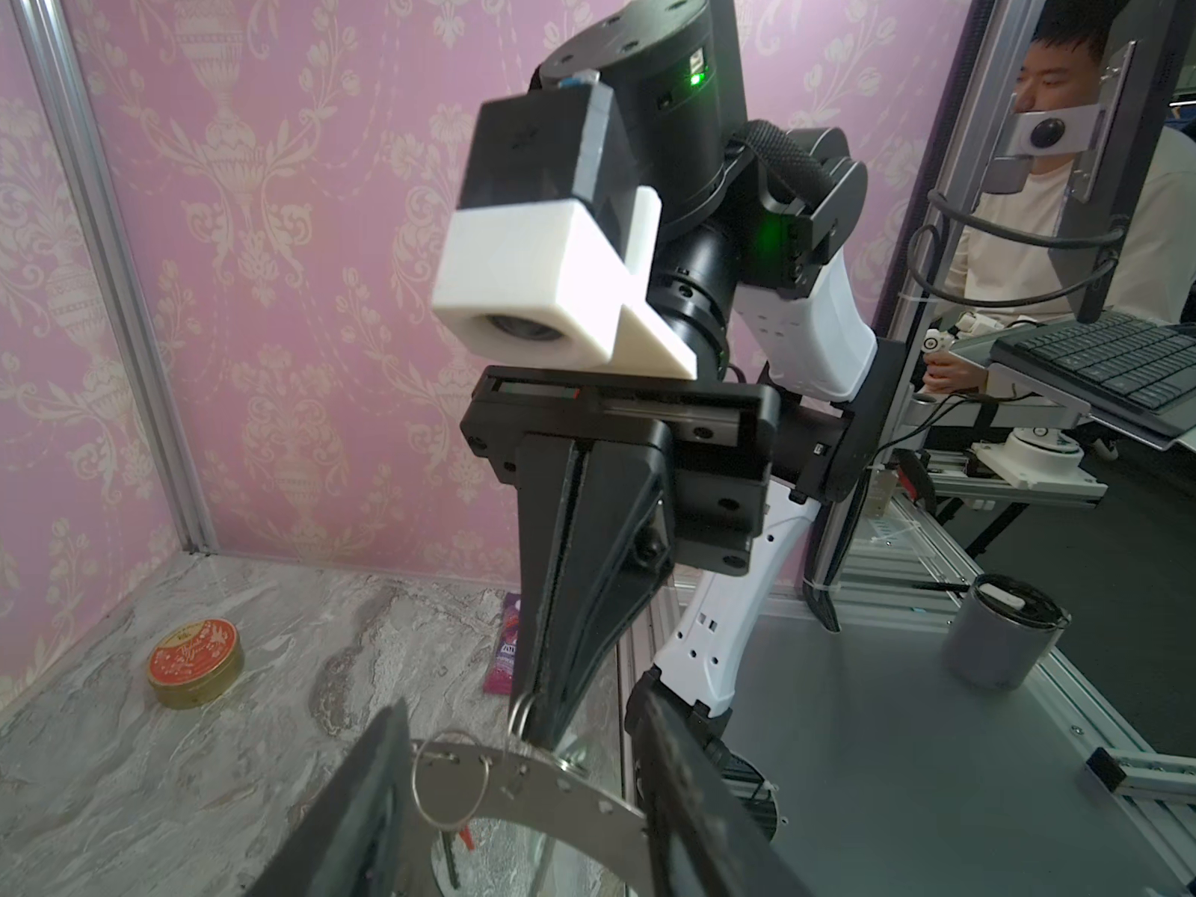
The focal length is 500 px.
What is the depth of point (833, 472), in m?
0.398
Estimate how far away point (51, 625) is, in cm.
66.1
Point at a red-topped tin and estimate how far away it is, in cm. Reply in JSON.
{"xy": [196, 662], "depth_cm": 60.4}
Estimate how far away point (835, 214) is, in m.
0.221
